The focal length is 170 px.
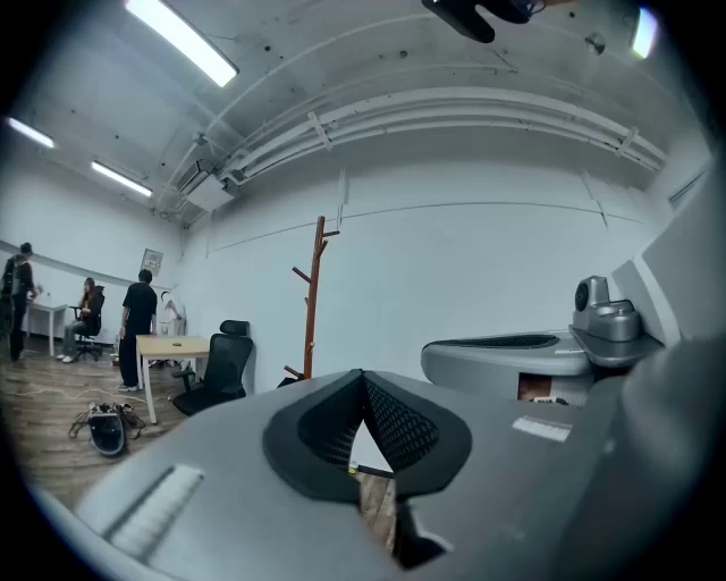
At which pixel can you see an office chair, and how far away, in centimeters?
(221, 361), 136.1 centimeters

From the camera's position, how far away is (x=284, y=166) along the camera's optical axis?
207.7 cm

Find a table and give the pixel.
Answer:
[172,345]

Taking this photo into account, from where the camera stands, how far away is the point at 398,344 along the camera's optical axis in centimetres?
114.2

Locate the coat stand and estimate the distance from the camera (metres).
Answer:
(314,296), 0.692 metres

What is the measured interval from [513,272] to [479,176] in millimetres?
881

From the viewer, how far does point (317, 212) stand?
1.629 m

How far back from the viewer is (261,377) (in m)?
1.480

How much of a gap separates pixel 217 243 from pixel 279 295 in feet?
6.399

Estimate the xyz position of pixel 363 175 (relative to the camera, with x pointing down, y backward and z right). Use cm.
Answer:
(-114.6, -154.0, 0.0)

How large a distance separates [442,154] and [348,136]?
2.946 ft

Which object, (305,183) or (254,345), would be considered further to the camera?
(305,183)

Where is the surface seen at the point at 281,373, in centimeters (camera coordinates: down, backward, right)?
(79.0, -140.5, -75.7)

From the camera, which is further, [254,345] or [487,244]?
[254,345]

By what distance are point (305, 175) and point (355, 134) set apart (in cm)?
89.9

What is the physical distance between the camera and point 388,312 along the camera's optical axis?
1.210 metres

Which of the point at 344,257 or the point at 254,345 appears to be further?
the point at 254,345

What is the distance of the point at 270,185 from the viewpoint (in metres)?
2.072

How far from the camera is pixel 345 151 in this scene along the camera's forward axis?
1.713 metres

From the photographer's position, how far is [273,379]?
4.676 feet
